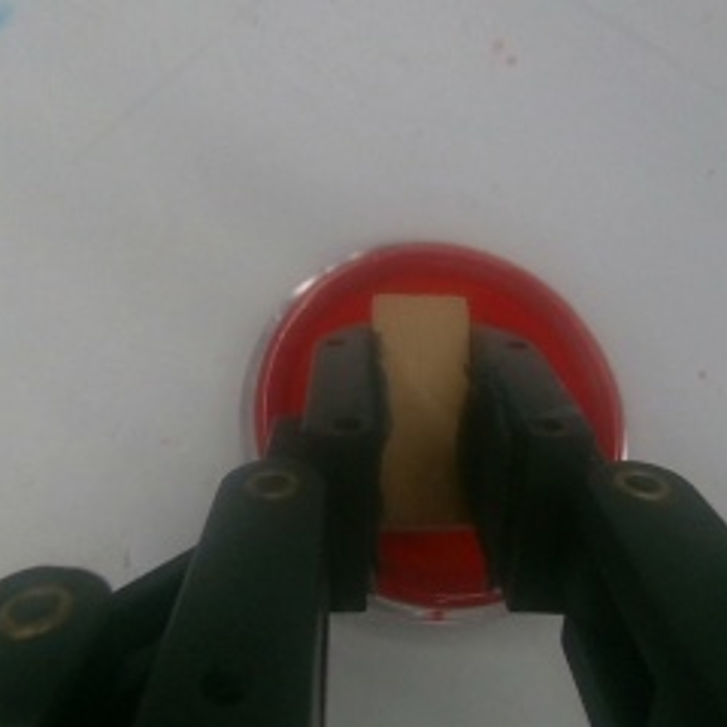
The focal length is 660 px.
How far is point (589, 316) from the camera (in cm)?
16.4
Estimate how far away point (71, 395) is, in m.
0.14
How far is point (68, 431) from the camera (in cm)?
13.8
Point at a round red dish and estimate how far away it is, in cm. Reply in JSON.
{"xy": [431, 577], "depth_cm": 11.9}
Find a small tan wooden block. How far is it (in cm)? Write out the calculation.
Location: (422, 322)
Edge pixels: (421, 298), (421, 525)
Size in pixels = 525 − 298 = 227 px
Physical size ≈ 3.4 cm
Distance = focal length × physical size / size in pixels = 660 × 3.4 / 227 = 9.9 cm
